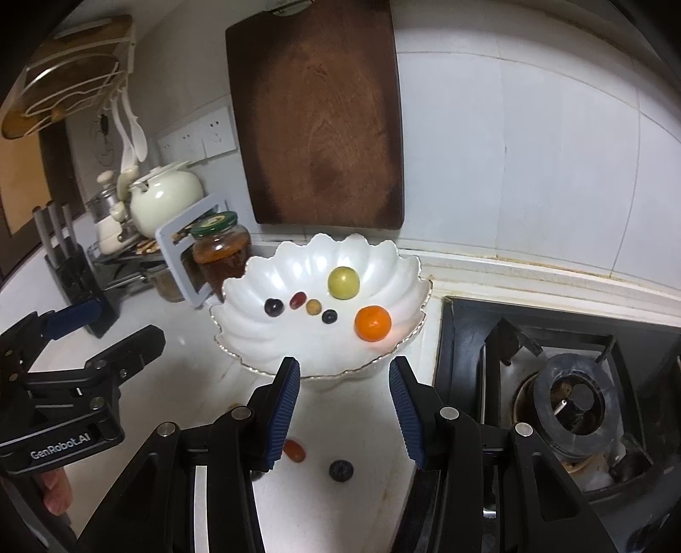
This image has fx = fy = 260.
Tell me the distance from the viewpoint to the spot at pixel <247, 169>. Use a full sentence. The distance from the camera to the spot at pixel <247, 169> is 39.4 cm.
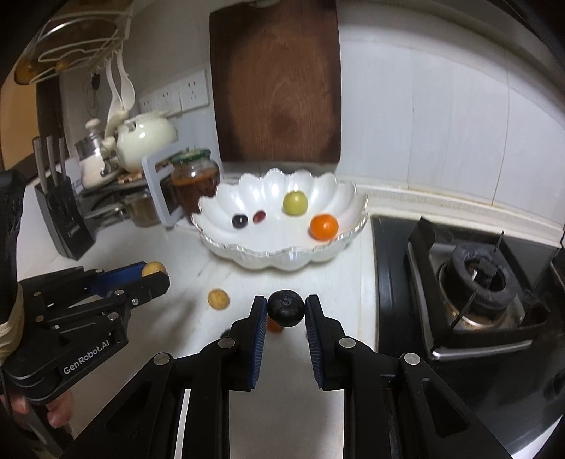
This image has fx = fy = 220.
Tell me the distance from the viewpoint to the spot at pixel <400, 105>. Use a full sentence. The distance from the camera to the spot at pixel <400, 105> is 31.6 cm.
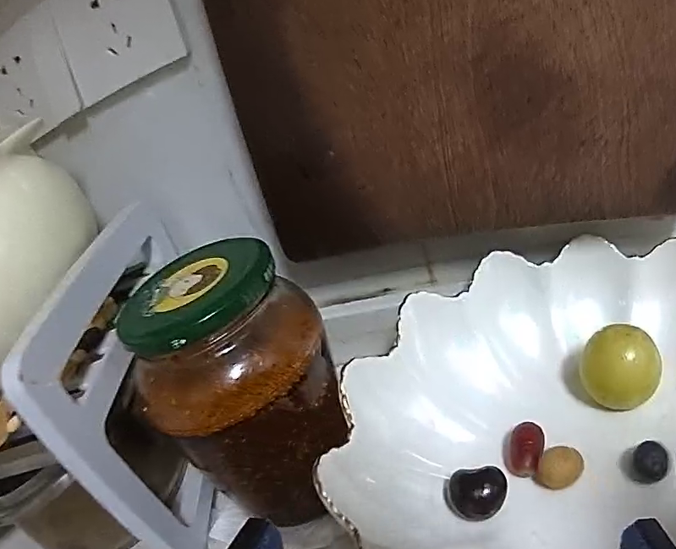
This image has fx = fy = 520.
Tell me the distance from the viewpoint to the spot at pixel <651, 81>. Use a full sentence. The distance from the camera to the spot at pixel <651, 81> is 22.8 cm.
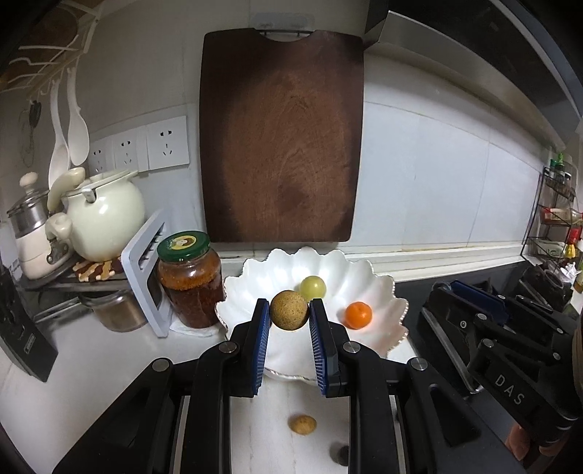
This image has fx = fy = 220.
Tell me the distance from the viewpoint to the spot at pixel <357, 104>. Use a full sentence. The distance from the camera to the spot at pixel <357, 104> is 30.1 cm.
